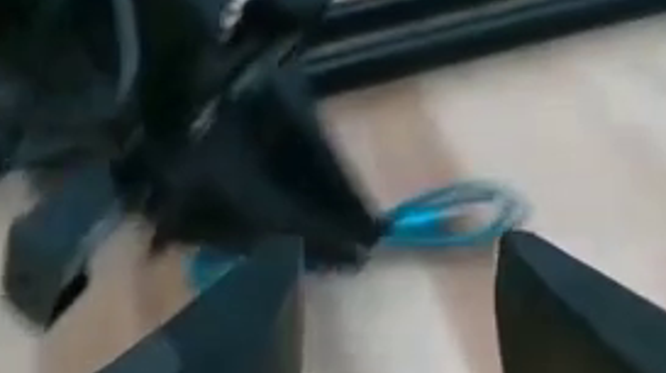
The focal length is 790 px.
The distance from the camera to point x=376, y=347 minus the distance to point x=179, y=362 comes out to twenty-six centimetres.
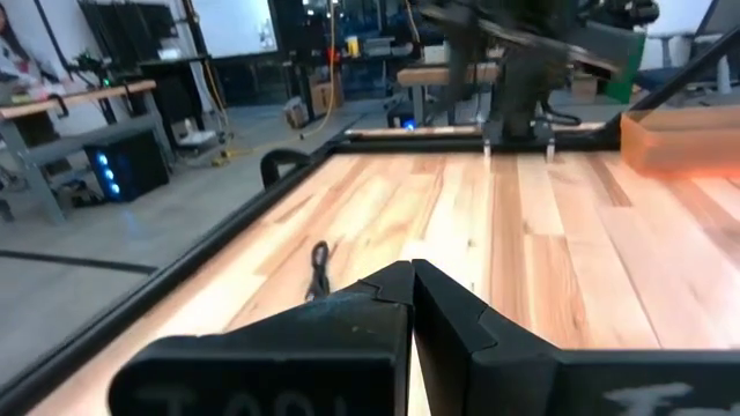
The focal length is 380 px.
The distance from the camera to point x=353, y=24 minus the distance to point x=630, y=288 comes out to three hundred ninety-five centimetres.
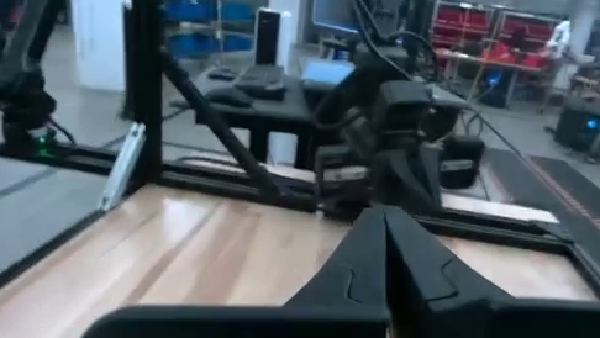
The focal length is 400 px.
The distance from the camera to point x=54, y=107 minus the distance to point x=466, y=136 comes out to thirty-one centimetres.
